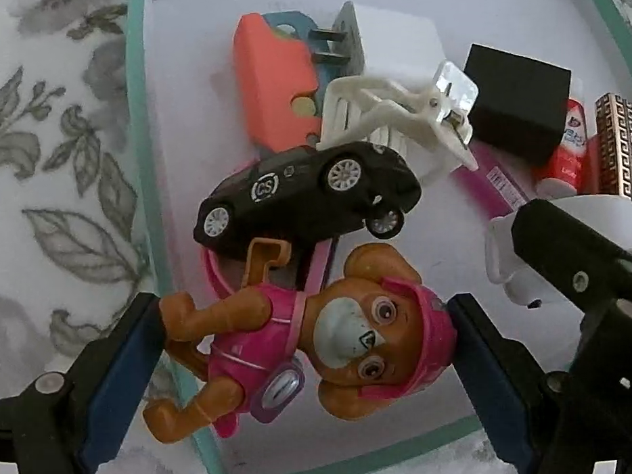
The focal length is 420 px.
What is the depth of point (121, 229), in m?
0.162
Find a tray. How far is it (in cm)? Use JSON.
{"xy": [527, 0], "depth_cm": 22.2}
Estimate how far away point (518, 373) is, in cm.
7.3
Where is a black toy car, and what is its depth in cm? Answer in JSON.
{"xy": [302, 195], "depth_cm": 11.9}
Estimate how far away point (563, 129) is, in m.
0.147
